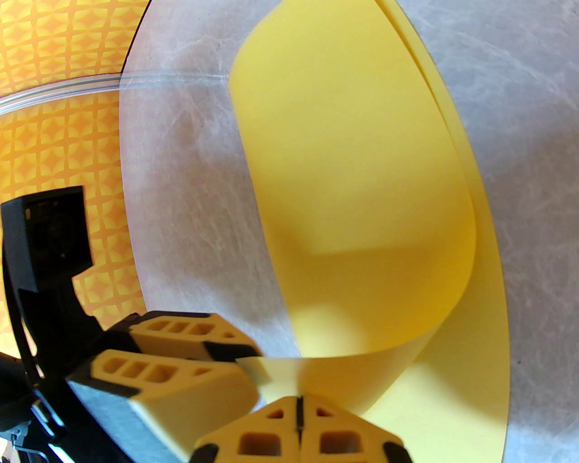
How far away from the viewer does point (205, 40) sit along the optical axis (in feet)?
0.533

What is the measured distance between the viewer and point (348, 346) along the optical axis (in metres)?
0.118

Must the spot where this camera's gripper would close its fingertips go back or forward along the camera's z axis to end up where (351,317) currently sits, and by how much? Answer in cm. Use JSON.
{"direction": "forward", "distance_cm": 2.4}

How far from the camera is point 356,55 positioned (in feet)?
0.276

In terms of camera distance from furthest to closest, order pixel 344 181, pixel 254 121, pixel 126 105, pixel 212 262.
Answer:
1. pixel 126 105
2. pixel 212 262
3. pixel 254 121
4. pixel 344 181

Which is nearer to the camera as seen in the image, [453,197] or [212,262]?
[453,197]

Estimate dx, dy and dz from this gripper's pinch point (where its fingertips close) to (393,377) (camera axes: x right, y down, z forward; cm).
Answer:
(3.4, -0.2, 0.9)

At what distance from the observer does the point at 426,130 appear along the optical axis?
0.074 meters

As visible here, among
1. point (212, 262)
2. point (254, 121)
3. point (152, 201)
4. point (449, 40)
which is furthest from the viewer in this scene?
point (152, 201)

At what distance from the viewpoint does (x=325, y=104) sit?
3.95 inches

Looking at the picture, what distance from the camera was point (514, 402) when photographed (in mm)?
63

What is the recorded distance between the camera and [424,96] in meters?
0.071

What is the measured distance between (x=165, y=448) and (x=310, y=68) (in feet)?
0.475

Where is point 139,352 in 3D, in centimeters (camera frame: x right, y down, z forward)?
(-6.9, 4.7, 11.6)

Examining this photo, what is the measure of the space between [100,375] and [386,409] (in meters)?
0.111

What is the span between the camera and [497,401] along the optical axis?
0.223ft

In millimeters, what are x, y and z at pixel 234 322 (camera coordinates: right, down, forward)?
(-40, 51, 202)

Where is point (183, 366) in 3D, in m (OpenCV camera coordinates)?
(-0.037, 0.039, 0.090)

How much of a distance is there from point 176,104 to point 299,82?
159 millimetres

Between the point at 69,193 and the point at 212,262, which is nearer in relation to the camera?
the point at 69,193

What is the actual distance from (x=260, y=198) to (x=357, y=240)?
6.0 centimetres

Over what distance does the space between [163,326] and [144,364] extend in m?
0.036

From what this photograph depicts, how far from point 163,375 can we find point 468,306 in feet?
0.327

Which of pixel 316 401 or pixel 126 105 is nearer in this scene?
pixel 316 401

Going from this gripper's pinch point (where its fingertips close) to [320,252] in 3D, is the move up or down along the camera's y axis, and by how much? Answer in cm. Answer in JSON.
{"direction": "up", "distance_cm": 4.7}

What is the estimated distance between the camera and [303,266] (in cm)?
13.0

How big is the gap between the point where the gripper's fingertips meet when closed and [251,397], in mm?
16
